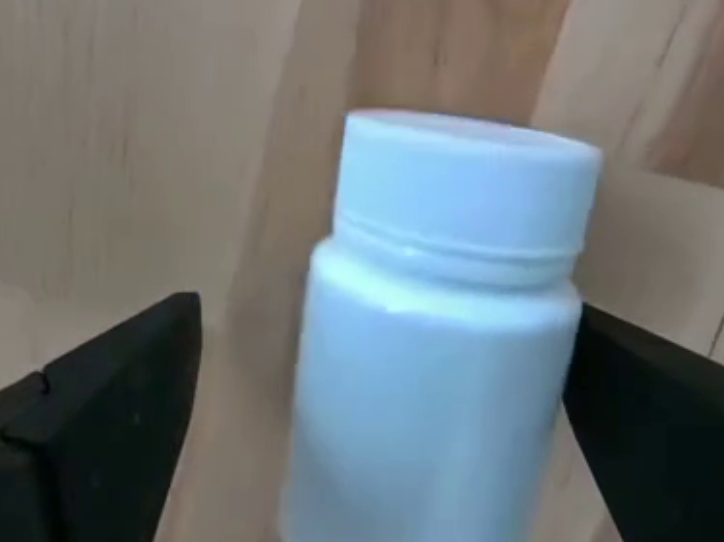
Q: what move, relative to the hand itself, reaches the bottle near x=444, y=304
[inches] Roughly is fine.
A: 0 inches right / 1 inch up / 1 inch back
Q: Which direction along the image's vertical axis must the gripper shift to point at the white cap near x=465, y=186?
A: up
